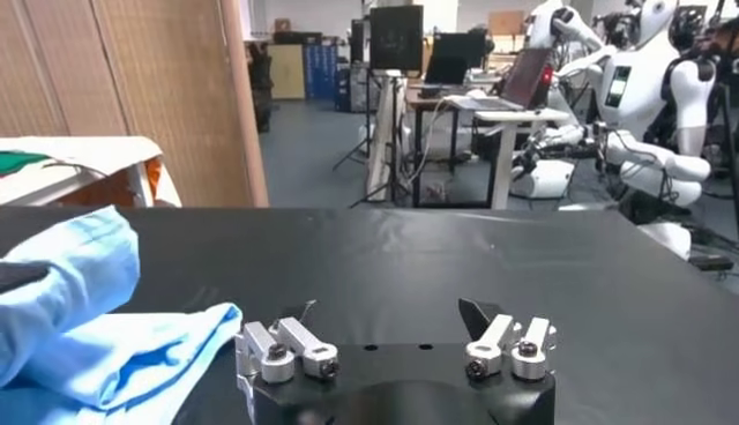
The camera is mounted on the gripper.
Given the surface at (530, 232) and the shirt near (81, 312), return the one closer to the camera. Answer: shirt near (81, 312)
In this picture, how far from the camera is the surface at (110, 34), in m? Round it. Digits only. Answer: 1.6
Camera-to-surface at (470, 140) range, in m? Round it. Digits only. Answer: 4.0
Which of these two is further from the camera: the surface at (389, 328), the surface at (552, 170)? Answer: surface at (552, 170)
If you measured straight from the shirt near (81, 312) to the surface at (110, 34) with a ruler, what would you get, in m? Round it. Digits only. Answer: 1.8
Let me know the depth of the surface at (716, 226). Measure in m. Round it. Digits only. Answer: 2.3
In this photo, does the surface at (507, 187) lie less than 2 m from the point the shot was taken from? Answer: yep
